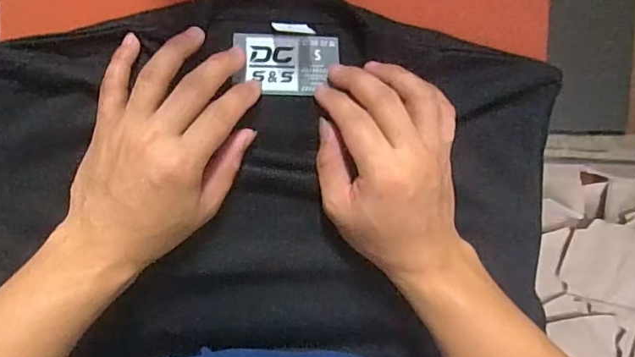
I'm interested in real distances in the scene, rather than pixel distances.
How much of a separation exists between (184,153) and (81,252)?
88 millimetres

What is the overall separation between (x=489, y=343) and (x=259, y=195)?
17.8 centimetres

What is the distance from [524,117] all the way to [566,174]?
3.728ft

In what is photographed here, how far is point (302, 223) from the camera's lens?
0.382m

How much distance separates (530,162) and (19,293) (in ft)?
1.203

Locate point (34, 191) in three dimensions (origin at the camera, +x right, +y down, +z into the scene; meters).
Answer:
(-0.197, 0.009, 0.339)

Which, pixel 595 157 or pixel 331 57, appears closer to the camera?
pixel 331 57

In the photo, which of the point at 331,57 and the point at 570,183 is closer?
the point at 331,57

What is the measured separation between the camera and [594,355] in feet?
4.779

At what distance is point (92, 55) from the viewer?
0.331 metres

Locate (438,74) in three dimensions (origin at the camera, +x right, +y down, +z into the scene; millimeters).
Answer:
(89, -78, 383)

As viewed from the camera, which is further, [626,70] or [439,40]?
[626,70]

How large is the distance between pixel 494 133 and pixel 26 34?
343 millimetres

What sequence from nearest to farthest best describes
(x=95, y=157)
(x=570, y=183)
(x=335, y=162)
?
(x=95, y=157) < (x=335, y=162) < (x=570, y=183)

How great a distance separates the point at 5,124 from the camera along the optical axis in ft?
1.077

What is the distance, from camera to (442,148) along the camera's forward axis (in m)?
0.349

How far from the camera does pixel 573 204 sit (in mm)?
1432

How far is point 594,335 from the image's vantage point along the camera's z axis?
146.0cm

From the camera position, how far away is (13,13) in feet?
1.038

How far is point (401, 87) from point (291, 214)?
121mm

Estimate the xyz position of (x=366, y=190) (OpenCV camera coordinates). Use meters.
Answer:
(0.030, 0.007, 0.323)

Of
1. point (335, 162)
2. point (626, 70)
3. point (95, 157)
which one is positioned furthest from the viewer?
point (626, 70)

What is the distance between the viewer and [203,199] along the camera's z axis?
325mm
